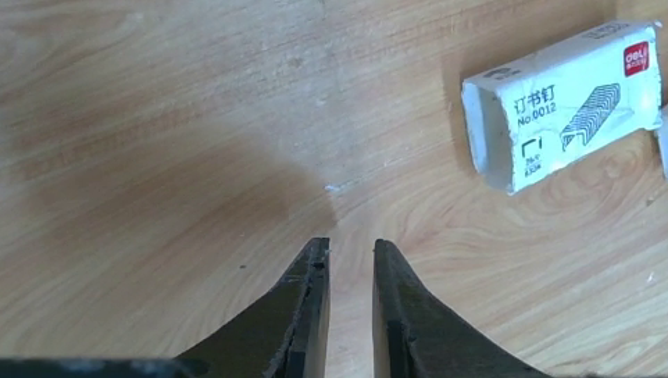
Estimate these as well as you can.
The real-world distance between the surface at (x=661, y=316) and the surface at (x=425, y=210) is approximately fourteen centimetres.
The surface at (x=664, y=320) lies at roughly twenty-five centimetres from the camera.
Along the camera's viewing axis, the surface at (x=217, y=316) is sixteen centimetres out.
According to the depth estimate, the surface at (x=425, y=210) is seventeen centimetres from the camera.
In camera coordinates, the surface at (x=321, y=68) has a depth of fourteen centimetres.
